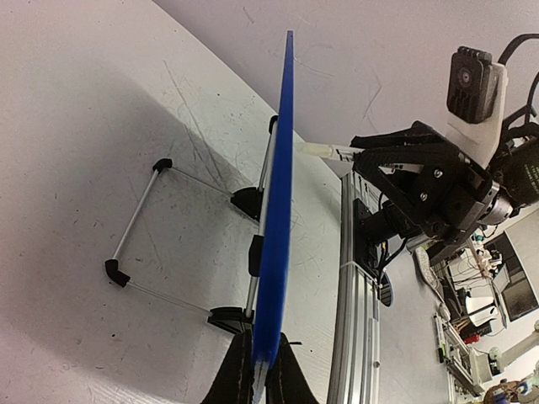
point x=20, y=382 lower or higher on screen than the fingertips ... lower
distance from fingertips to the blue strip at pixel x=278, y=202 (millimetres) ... 53
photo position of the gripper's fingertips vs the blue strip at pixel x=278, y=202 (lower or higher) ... lower
